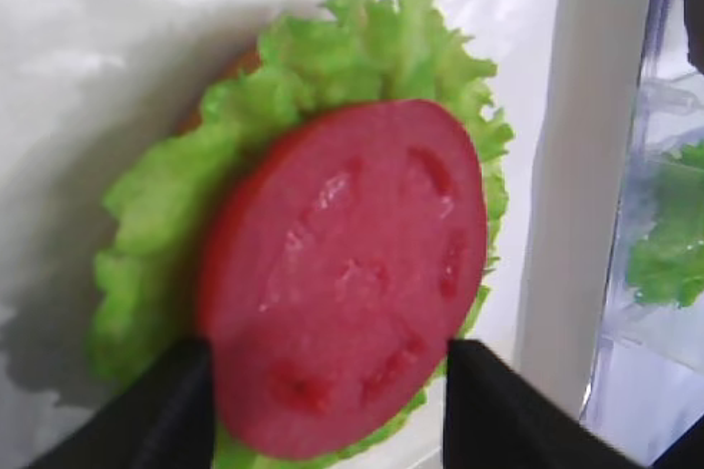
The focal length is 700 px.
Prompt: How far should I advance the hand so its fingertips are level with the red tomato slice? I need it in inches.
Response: ~1in.

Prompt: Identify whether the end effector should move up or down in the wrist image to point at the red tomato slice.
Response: Up.

